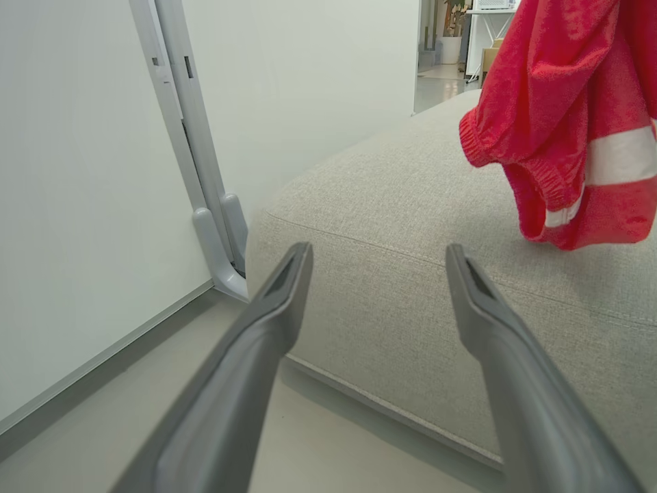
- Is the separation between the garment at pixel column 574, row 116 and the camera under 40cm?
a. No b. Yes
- b
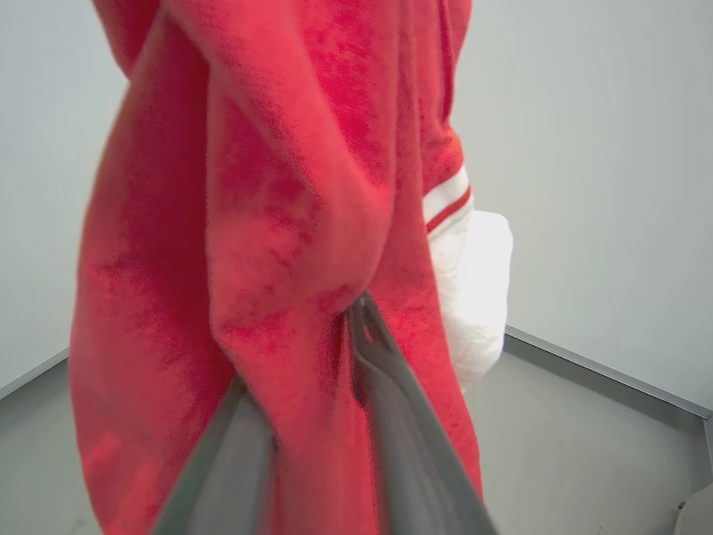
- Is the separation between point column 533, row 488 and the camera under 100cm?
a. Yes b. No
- a
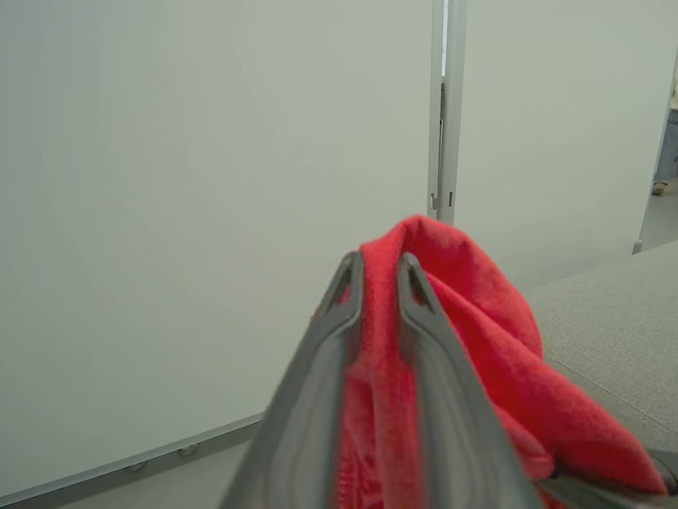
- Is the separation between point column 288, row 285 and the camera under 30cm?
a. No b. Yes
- a
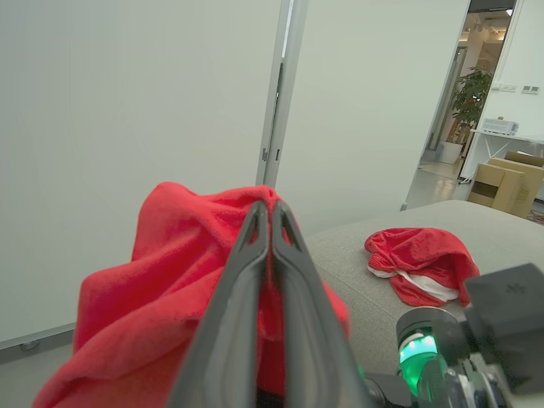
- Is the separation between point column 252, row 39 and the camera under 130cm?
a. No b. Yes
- b
